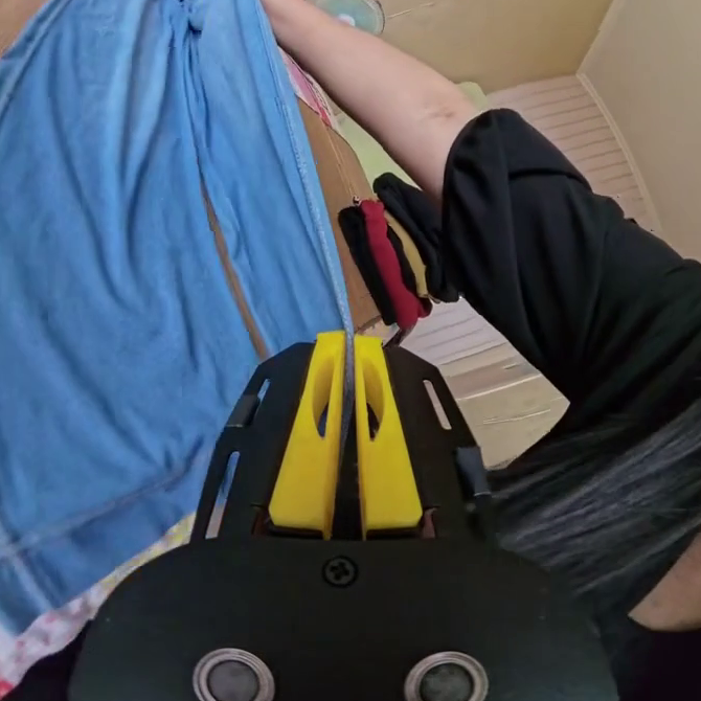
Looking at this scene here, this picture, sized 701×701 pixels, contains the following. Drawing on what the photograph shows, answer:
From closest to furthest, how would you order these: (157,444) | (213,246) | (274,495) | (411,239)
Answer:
(274,495) → (157,444) → (213,246) → (411,239)

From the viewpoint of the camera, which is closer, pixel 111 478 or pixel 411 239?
pixel 111 478

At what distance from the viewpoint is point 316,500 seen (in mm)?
66

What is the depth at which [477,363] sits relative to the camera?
255.6 centimetres

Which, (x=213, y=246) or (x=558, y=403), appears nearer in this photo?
(x=213, y=246)

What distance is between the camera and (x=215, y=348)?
0.802 feet

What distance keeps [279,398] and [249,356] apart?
20.3 cm

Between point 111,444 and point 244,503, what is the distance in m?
0.140

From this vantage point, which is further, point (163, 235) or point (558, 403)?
point (558, 403)

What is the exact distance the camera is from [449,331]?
2.574 metres

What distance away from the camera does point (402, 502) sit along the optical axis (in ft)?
0.215

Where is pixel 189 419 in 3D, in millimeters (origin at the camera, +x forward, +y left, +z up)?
(198, 119, -51)

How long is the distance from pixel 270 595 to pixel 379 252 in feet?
2.539

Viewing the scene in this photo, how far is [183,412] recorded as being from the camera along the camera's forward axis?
195 millimetres

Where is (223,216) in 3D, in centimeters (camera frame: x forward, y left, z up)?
(31.1, 15.1, 15.9)

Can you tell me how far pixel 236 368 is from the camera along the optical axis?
0.259m

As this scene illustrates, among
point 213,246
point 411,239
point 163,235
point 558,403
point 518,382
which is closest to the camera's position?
point 163,235

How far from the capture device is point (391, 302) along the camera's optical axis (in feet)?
2.617

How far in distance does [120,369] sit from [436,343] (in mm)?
2642

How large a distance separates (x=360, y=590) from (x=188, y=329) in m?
0.233

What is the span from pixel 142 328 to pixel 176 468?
0.336ft

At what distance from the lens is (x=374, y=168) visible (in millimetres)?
1904

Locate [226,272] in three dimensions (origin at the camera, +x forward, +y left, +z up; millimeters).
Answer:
(291, 132, 82)
